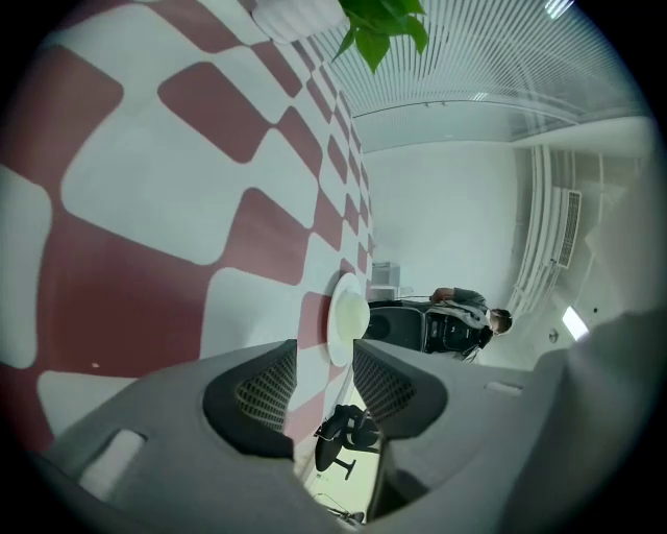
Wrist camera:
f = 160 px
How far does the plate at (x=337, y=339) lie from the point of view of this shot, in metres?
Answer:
0.216 metres
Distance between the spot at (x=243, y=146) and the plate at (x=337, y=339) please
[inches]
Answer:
9.6 inches
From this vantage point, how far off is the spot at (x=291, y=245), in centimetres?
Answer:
14.1 centimetres
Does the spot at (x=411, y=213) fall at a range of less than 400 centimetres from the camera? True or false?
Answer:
true
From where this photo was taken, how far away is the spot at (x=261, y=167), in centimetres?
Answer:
10.5 centimetres
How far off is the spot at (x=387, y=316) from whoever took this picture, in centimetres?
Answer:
82.8 centimetres
